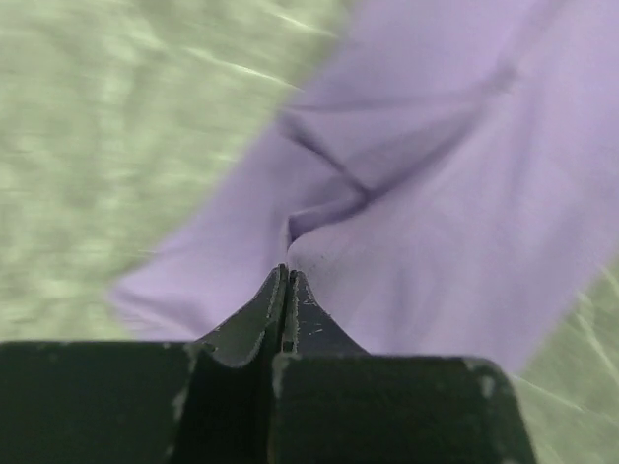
If I'm looking through this camera, how far away is the point at column 202, row 288?
Answer:
From the lens, the point at column 202, row 288 is about 249 mm away.
Could you work out the distance between the point at column 599, row 16 and the point at column 209, row 225?
Answer:
The point at column 209, row 225 lies at a distance from the point at column 599, row 16 of about 250 mm.
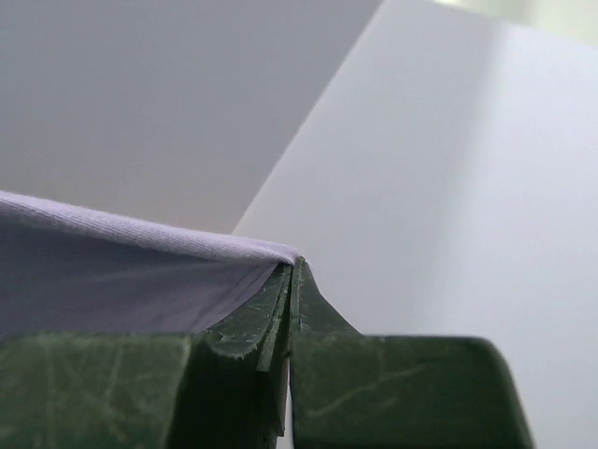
If I'm looking through this camera, how far away is the point at column 342, row 166?
Answer:
From the lens, the point at column 342, row 166 is about 604 mm away.
Could you work out the distance between the point at column 550, row 272 and the point at column 518, row 229?
Answer:
The point at column 518, row 229 lies at a distance from the point at column 550, row 272 of about 57 mm.
